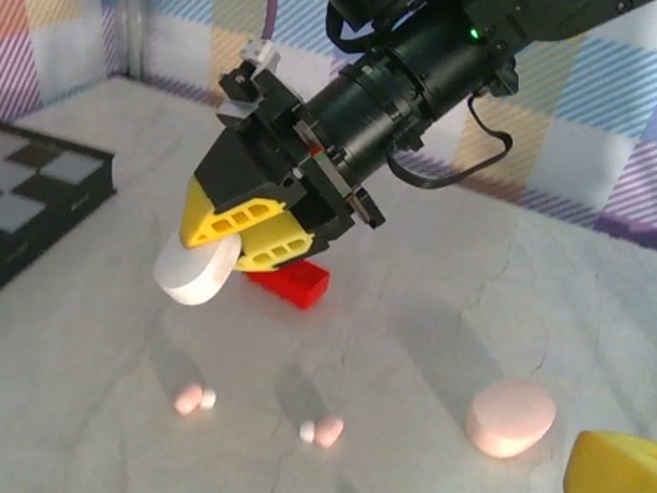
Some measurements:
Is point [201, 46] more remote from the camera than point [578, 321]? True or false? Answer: True
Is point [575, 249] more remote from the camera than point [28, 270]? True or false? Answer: True
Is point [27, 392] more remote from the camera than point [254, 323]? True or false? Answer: False
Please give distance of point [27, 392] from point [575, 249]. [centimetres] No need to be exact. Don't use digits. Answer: Fifty centimetres
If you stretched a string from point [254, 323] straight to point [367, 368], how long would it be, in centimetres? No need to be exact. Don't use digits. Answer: Nine centimetres
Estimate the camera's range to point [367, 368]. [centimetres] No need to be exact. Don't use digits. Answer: Forty-two centimetres
